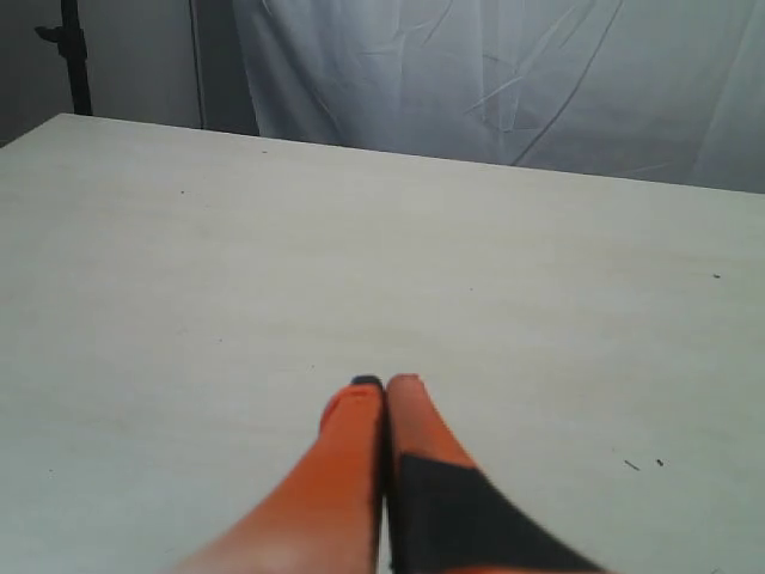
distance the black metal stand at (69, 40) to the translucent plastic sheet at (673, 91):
30.1 inches
